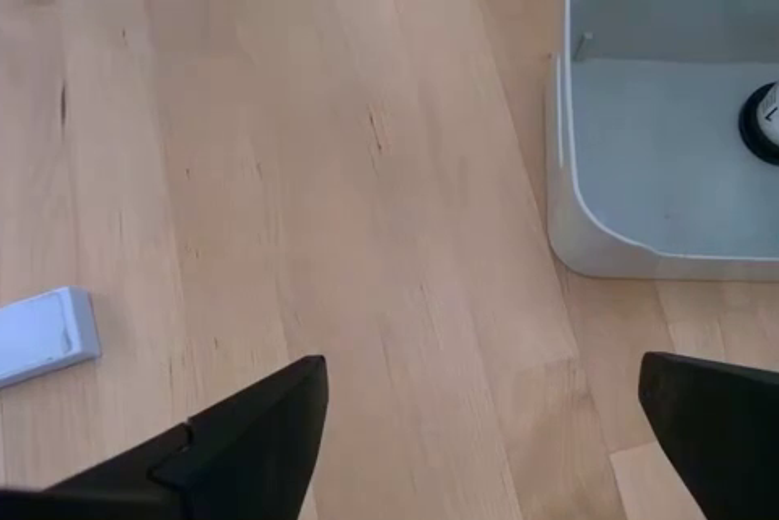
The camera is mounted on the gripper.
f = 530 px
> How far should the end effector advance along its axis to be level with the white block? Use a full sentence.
The forward offset of the white block from the gripper's fingertips along the tool axis is 5.0 in.
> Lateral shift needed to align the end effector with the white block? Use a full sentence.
With respect to the gripper tips, the lateral displacement of the white block is 8.0 in to the left.
